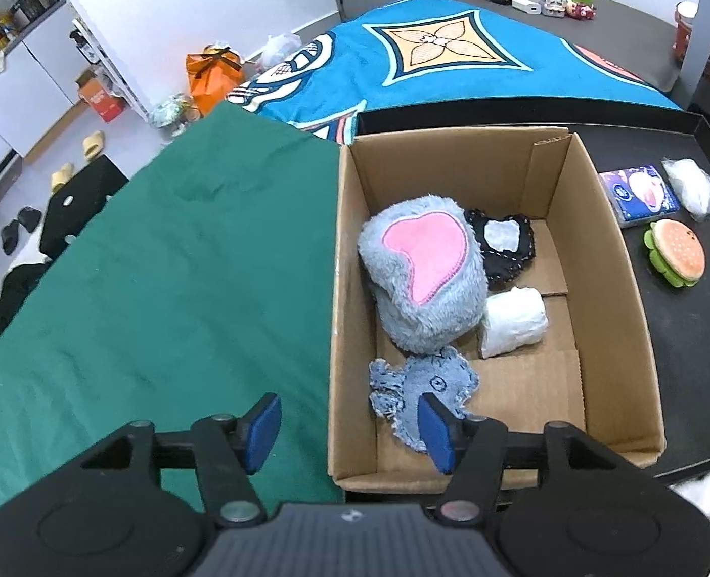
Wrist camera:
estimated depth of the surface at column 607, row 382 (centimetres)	17.7
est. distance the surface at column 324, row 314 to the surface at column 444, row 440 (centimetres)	19.6
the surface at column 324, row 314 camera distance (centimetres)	28.9
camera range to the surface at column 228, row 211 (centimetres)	36.6
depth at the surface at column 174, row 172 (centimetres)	41.8
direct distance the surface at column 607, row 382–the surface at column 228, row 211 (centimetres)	35.9
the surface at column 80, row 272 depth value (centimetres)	38.6
